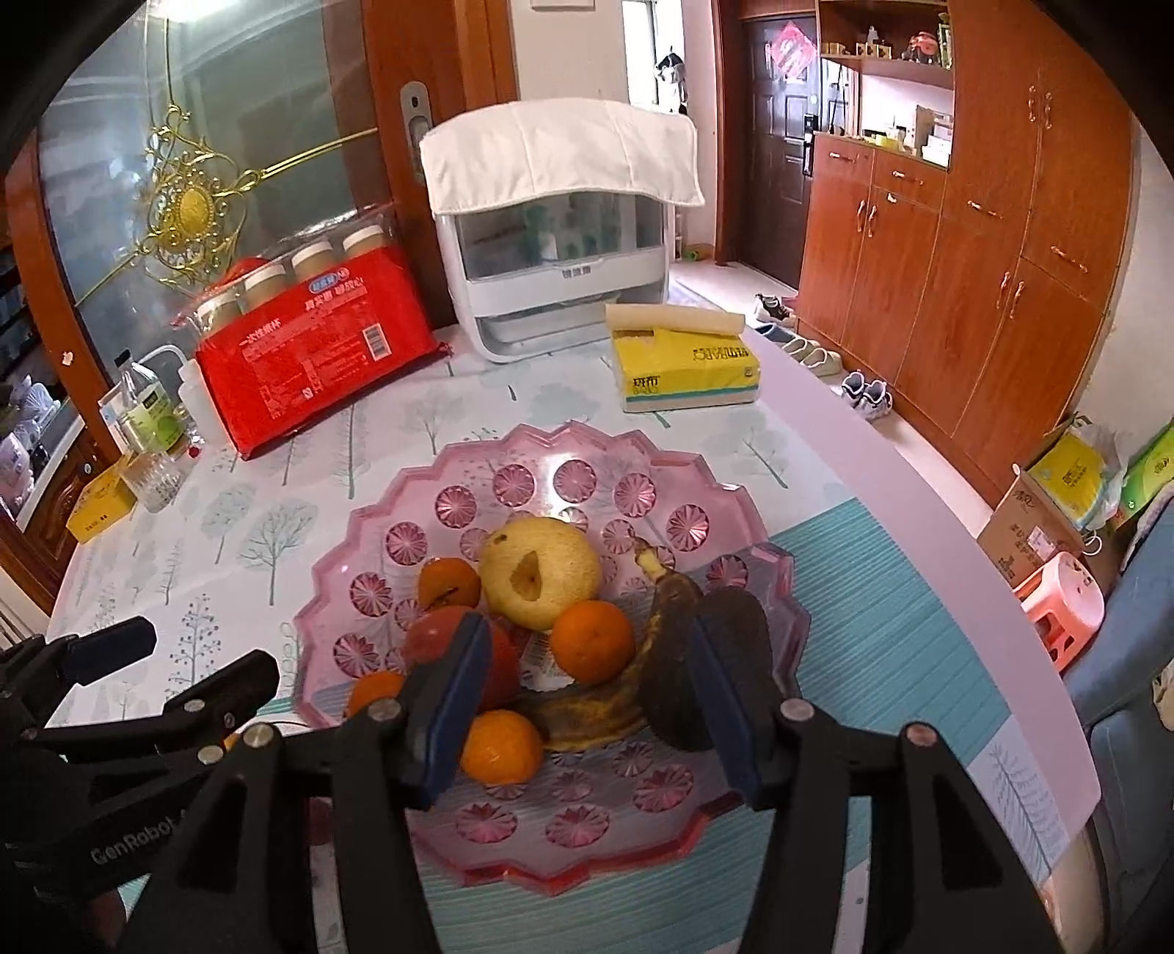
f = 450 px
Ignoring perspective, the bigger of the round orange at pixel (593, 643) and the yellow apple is the yellow apple.
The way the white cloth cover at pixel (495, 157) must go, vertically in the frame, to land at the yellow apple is down.
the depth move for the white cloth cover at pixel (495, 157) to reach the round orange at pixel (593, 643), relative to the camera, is closer
